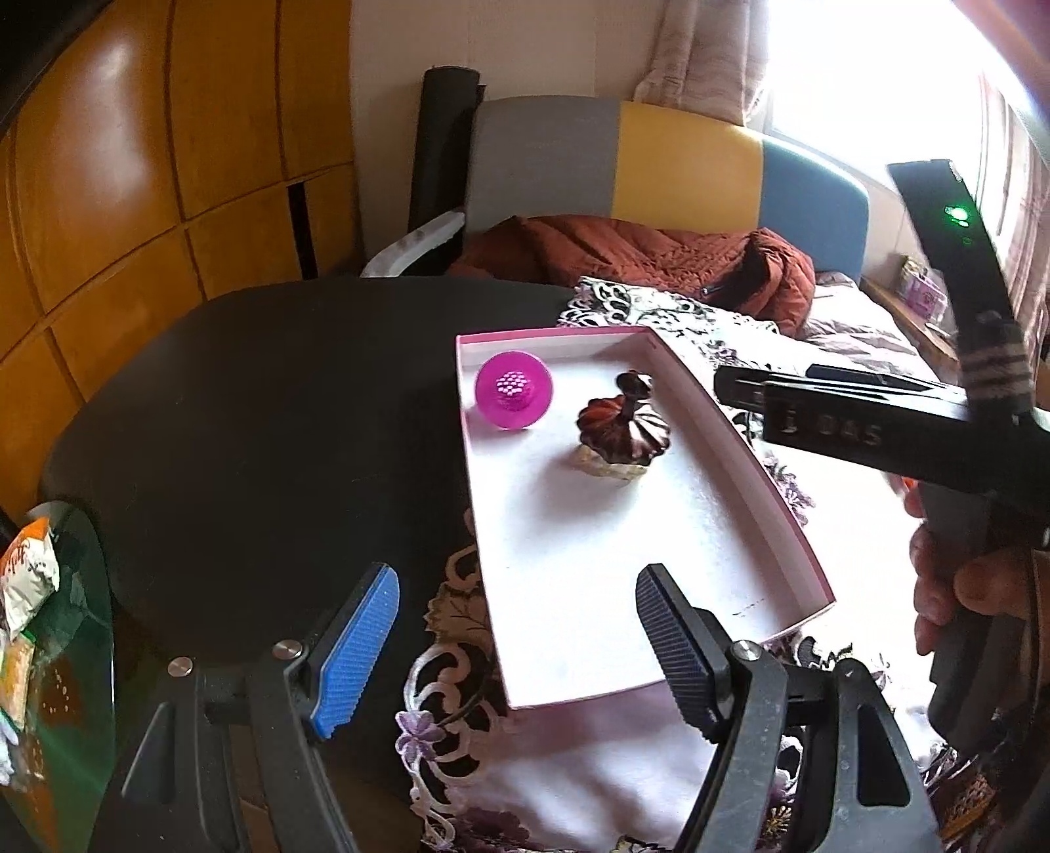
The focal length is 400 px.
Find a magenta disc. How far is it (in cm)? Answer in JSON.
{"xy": [512, 386], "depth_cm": 29.3}
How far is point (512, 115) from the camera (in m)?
0.76
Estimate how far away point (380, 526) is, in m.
0.24
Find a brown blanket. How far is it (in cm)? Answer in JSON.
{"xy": [753, 273], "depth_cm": 62.6}
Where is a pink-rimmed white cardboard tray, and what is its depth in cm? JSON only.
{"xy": [566, 540], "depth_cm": 23.3}
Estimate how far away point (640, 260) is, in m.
0.70
